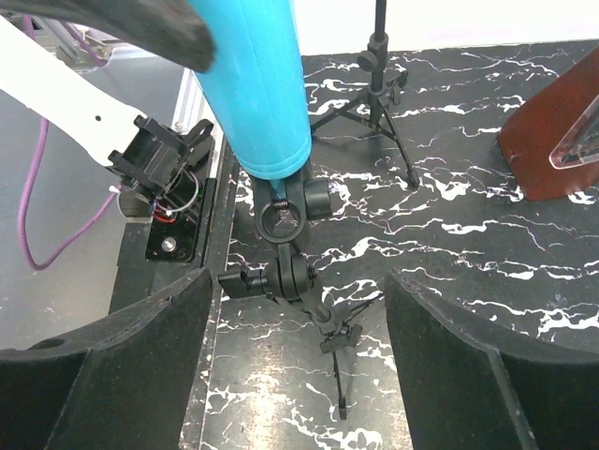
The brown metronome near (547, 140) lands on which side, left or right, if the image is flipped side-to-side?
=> left
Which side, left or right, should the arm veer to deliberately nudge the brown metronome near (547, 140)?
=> right
